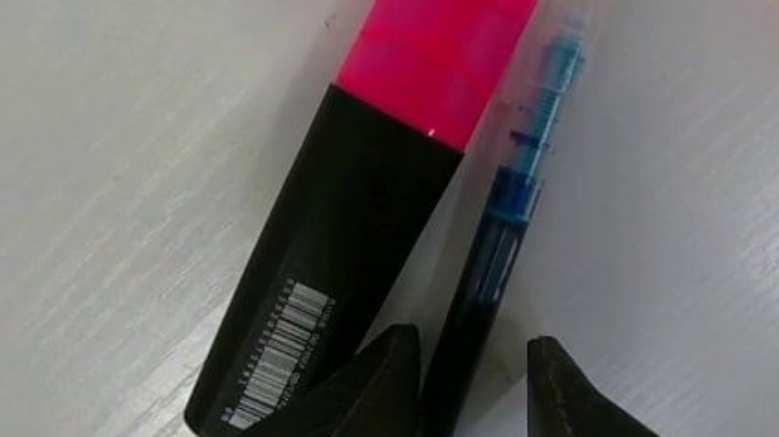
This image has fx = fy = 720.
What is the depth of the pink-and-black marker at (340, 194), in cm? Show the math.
Physical span ≈ 2.6 cm
Edge pixels: (292, 170), (420, 234)
Span in the image = √((420 - 292)² + (234 - 170)²) = 143 px
Depth = focal length · physical span / span in the image = 720 · 2.6 / 143 = 13.1 cm
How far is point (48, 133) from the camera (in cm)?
13.5
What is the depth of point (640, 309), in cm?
15.6
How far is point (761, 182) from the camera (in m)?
0.154
